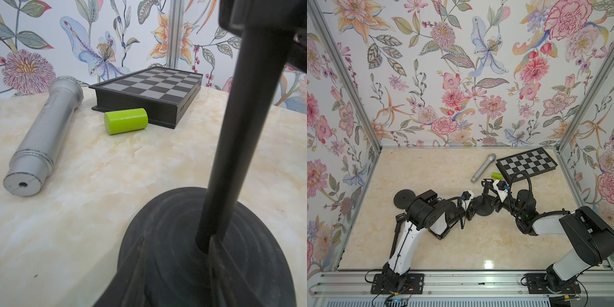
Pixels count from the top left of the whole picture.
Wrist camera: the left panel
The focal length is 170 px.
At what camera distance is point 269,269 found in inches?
3.66

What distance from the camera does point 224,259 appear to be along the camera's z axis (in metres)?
0.073

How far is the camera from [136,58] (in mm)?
575

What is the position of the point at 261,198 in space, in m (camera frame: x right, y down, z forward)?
(0.114, 0.044, 0.166)

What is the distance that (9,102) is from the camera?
0.327 m

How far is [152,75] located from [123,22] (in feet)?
0.647

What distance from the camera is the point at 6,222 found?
0.147 meters

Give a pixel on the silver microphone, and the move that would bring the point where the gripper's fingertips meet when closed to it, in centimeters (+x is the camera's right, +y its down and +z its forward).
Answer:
[41,133], offset (-12.6, -6.8, 10.0)

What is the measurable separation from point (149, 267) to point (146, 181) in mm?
92

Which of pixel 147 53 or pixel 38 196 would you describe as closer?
pixel 38 196

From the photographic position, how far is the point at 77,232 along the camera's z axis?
13.9 centimetres

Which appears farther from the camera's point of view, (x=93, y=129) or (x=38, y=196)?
(x=93, y=129)

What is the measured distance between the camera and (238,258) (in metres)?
0.098

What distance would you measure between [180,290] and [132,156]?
15.1 cm

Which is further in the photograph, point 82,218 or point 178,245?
point 82,218

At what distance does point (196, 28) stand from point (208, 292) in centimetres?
70.5

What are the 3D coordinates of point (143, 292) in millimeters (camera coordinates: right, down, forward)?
(-4, 64, 88)

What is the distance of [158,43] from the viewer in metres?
0.620
